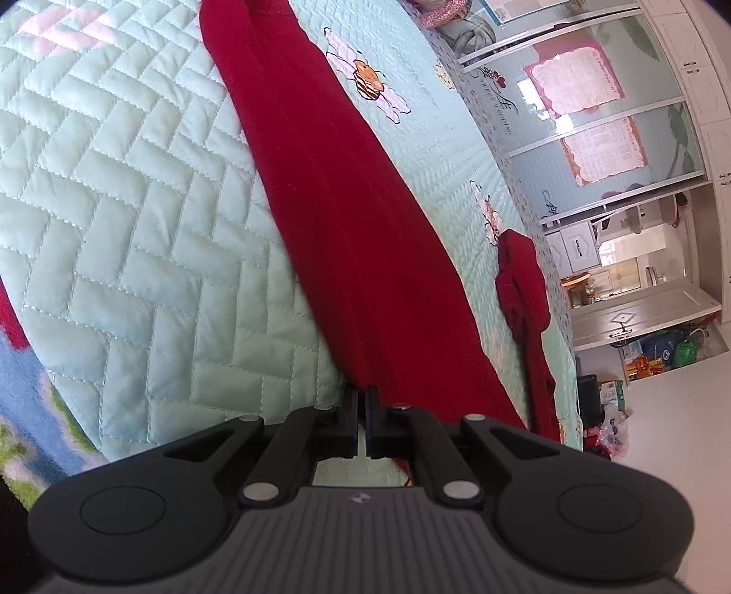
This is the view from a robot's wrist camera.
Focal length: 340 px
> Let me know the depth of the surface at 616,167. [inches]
65.8
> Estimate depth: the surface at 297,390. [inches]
5.4
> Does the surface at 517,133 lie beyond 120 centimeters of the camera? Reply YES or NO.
YES
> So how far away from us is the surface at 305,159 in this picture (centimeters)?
15.8
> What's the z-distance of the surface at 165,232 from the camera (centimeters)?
10.5
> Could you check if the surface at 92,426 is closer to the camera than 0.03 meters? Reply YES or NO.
NO
